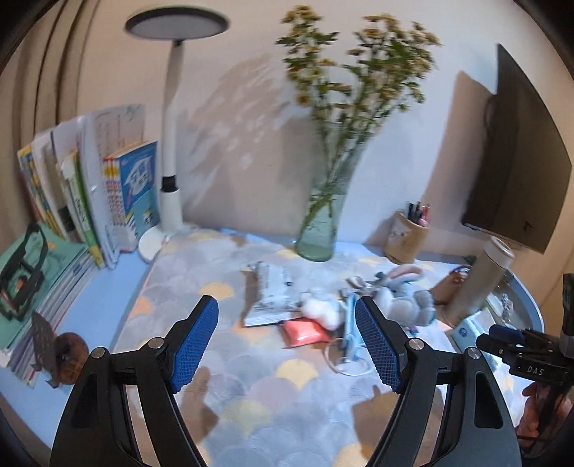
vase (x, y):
<319, 230>
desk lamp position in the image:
<172, 119>
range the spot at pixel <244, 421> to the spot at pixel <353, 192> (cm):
48.9
